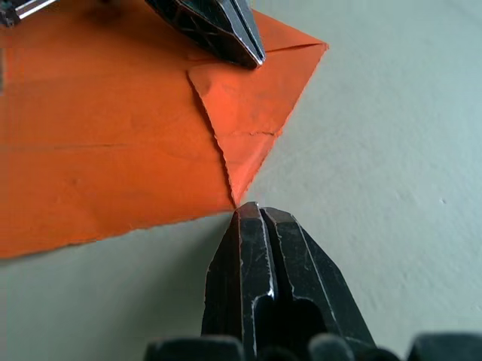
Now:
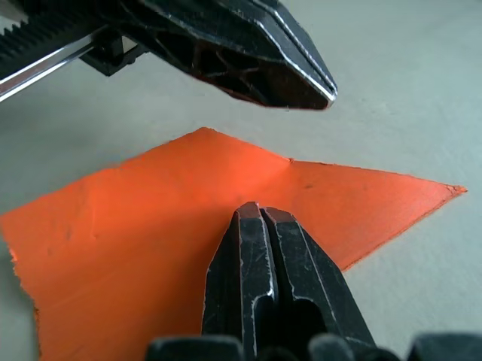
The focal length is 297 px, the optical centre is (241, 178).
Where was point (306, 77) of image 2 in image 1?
moved
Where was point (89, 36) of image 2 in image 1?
out of view
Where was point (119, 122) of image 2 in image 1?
out of view
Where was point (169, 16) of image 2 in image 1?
moved
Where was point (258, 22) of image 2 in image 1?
moved
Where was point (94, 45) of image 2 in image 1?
out of view
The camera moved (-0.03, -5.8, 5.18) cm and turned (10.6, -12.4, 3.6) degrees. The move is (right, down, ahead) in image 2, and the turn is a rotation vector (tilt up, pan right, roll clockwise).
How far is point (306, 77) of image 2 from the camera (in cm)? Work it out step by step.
Same point in image 1: it moved, so can't triangulate
Estimated depth ≈ 8.0 cm
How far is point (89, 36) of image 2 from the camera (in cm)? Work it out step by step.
Same point in image 1: out of view, so can't triangulate
Estimated depth ≈ 8.6 cm
